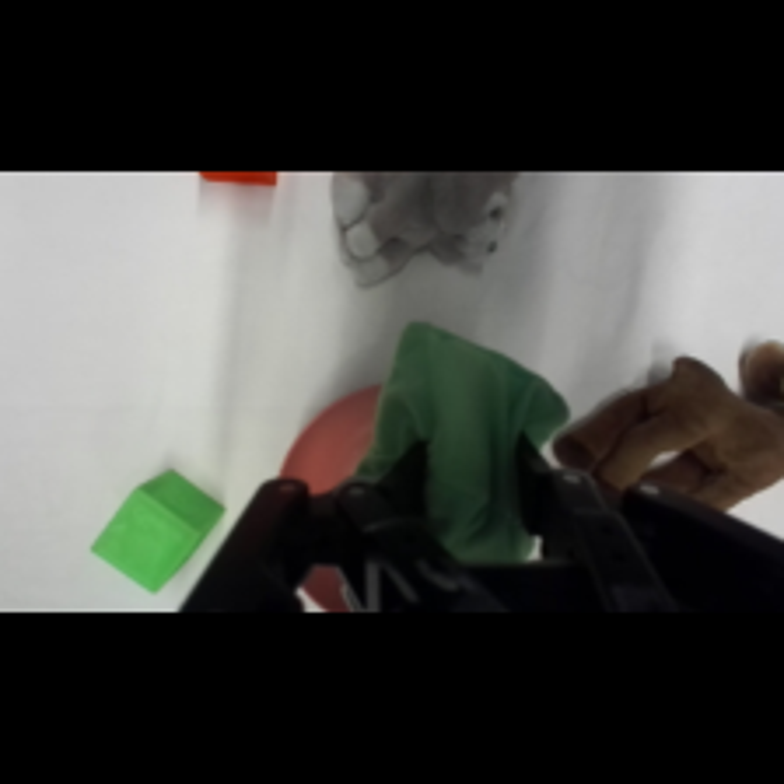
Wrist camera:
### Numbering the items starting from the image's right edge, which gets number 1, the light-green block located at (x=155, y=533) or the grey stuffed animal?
The grey stuffed animal.

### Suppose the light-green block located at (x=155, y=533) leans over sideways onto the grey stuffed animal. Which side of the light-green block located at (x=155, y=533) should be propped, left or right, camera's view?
Right.

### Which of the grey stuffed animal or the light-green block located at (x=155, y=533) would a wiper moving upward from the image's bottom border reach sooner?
The light-green block.

